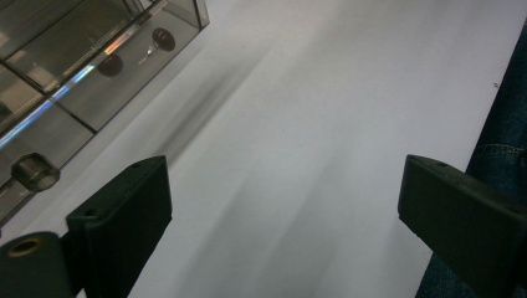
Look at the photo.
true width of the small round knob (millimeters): 14
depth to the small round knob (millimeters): 96
